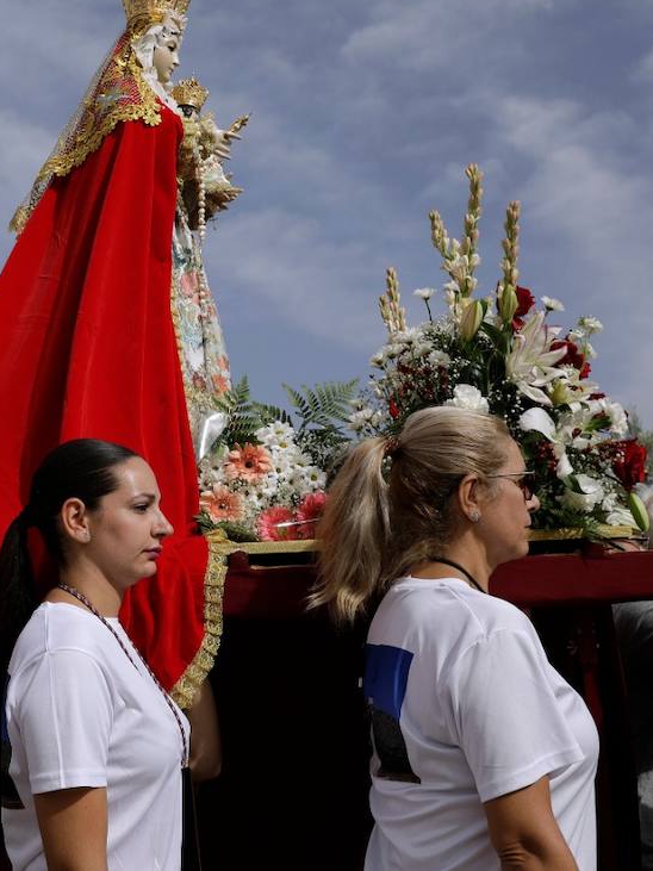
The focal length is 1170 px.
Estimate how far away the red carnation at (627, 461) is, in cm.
349.8
